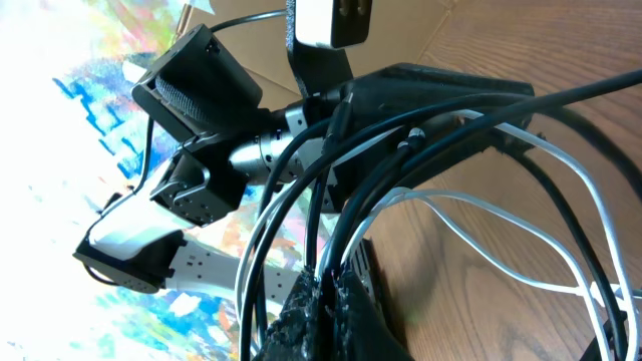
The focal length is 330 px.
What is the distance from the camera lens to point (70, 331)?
1284mm

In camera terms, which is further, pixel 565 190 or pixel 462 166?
pixel 462 166

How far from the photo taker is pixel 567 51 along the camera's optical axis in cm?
43.9

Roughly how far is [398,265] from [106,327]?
126.7 centimetres

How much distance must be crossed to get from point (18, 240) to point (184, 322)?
0.611m

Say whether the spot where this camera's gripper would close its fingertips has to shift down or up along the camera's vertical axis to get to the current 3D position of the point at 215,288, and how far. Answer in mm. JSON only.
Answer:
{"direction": "down", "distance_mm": 119}

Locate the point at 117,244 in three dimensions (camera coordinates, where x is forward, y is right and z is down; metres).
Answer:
(0.362, -0.224, 0.073)

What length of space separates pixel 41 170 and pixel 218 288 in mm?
881

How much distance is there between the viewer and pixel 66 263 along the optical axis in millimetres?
1092

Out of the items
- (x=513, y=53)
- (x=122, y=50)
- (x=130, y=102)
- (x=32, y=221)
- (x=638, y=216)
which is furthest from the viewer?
(x=32, y=221)

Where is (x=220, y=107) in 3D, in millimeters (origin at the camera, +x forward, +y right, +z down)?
(212, -64, -46)

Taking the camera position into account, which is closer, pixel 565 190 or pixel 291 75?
pixel 565 190

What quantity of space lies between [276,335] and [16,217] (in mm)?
1331

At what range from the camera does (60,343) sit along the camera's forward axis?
1312mm

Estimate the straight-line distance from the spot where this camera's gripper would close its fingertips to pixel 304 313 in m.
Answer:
0.024

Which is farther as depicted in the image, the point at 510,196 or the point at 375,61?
the point at 375,61

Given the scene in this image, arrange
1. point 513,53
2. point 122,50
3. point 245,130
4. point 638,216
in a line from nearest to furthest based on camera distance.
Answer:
point 245,130, point 638,216, point 513,53, point 122,50

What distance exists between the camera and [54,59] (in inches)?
33.92

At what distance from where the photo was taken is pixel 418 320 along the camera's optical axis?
490mm

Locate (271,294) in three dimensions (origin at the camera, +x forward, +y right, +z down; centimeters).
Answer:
(47.6, -6.8, 16.9)

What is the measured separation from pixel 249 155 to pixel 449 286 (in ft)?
1.208

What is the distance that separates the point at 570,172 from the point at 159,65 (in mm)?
424

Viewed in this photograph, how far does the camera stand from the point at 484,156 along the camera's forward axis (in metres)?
0.502

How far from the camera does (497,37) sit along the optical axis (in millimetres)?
597

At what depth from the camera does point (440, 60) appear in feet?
2.512

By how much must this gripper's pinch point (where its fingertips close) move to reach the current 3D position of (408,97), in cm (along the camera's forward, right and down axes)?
(6.7, 4.5, -7.5)

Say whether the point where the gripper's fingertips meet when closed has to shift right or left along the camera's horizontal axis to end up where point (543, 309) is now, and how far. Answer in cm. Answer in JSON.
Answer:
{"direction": "right", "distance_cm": 23.3}
